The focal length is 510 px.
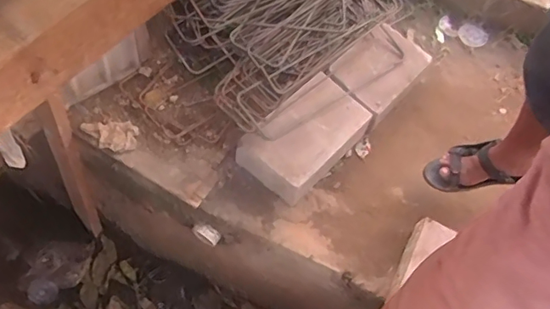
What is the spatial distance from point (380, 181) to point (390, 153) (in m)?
0.092

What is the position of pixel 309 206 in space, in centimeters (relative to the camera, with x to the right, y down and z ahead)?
(8.8, 13.4, 130.5)

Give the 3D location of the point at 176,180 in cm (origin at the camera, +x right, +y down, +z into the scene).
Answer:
(-24.9, 6.6, 129.0)

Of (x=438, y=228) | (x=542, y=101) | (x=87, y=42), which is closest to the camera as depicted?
(x=87, y=42)

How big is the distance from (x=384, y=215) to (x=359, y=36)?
1.660 ft

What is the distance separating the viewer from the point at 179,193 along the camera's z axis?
128.0 cm

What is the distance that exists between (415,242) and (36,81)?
100.4 centimetres

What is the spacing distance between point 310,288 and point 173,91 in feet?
2.213

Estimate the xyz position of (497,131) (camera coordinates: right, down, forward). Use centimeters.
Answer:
(61.9, -6.5, 141.3)

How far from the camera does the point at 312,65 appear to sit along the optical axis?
138.2 centimetres

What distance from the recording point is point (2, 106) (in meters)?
0.348

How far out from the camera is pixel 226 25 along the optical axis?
139.9 cm

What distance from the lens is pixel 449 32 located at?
1.589 m

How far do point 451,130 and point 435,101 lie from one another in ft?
0.331

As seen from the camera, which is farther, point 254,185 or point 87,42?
point 254,185

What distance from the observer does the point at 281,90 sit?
1.337 metres

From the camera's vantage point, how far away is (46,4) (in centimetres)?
35.5

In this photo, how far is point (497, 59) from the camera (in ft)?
4.985

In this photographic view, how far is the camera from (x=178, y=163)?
52.04 inches

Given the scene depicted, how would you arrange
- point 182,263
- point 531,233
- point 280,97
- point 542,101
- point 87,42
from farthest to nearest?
point 182,263, point 280,97, point 542,101, point 87,42, point 531,233

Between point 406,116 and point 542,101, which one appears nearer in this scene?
point 542,101

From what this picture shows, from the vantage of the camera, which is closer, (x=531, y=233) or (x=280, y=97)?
(x=531, y=233)

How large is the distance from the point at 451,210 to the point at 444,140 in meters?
0.217
